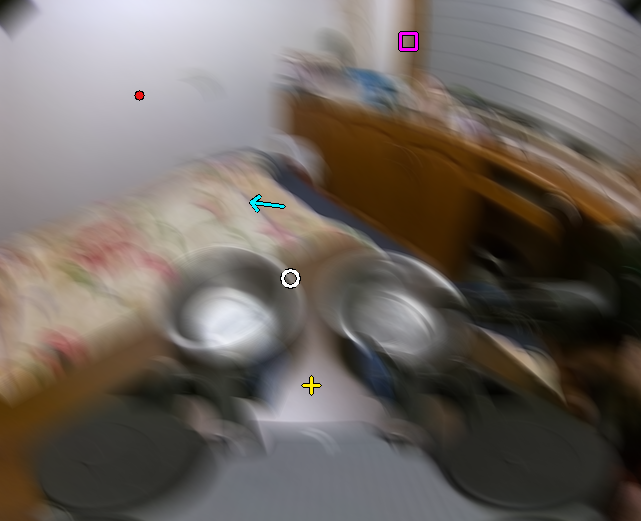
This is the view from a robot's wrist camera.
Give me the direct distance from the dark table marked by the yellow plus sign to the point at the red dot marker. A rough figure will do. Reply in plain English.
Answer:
Approximately 189 centimetres.
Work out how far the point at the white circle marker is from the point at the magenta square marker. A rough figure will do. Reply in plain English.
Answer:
They're about 181 centimetres apart.
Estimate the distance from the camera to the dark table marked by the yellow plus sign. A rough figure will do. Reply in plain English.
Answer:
It's about 24 centimetres away.
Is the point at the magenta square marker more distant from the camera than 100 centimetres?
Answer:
yes
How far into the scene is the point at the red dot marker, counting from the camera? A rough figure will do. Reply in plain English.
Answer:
Approximately 126 centimetres.
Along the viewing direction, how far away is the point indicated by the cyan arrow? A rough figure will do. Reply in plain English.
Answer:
About 102 centimetres.
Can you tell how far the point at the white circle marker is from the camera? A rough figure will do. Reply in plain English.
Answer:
Approximately 27 centimetres.
